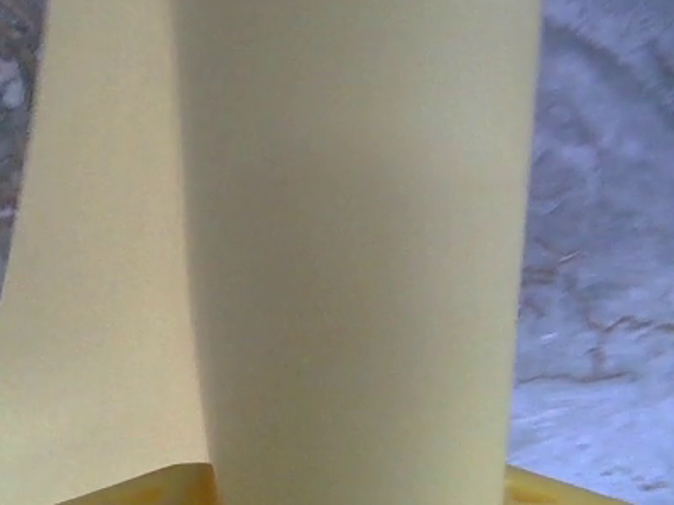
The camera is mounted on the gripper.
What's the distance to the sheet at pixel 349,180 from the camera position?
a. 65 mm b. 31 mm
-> a. 65 mm
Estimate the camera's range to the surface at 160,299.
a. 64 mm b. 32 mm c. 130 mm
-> c. 130 mm
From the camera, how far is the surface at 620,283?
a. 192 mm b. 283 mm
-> a. 192 mm
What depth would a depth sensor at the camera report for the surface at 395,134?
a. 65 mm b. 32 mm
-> a. 65 mm
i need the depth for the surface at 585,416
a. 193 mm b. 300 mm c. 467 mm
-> a. 193 mm
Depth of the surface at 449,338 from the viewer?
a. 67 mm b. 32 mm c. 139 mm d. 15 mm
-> a. 67 mm
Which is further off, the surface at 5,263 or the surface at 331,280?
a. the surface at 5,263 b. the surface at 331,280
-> a. the surface at 5,263
